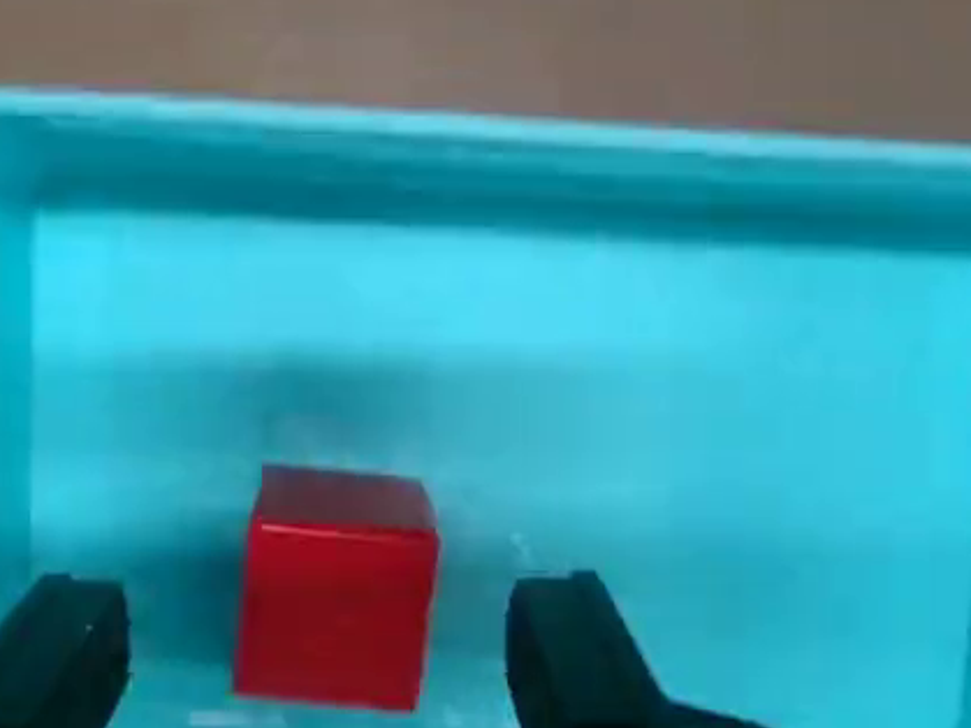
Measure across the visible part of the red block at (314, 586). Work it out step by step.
Actual size ≈ 4.4 cm
Edge pixels: (241, 579), (433, 598)
Apparent size = sqrt((433 - 241)^2 + (598 - 579)^2) = 193 px
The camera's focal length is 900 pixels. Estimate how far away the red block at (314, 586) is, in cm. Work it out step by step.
Distance from the camera = focal length * actual size / apparent size = 900 * 4.4 / 193 = 20.5 cm
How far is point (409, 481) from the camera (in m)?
0.270
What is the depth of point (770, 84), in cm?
27.0
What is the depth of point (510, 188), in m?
0.264
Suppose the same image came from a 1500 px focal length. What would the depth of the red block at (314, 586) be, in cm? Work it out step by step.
Distance from the camera = focal length * actual size / apparent size = 1500 * 4.4 / 193 = 34.2 cm
